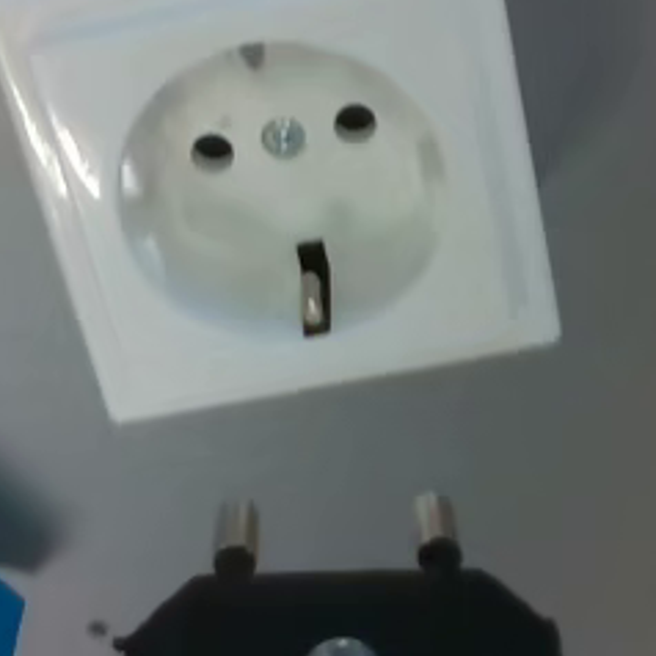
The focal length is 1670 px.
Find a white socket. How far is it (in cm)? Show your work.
Pixel: (246, 28)
Opposite edges: (28, 154), (510, 62)
Size in the image = √((510 - 28)² + (154 - 62)²) = 491 px
Actual size ≈ 5.7 cm
Depth = focal length × actual size / size in the image = 1670 × 5.7 / 491 = 19.4 cm
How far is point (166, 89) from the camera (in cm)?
19.5
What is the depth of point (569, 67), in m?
0.246
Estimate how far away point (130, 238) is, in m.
0.204
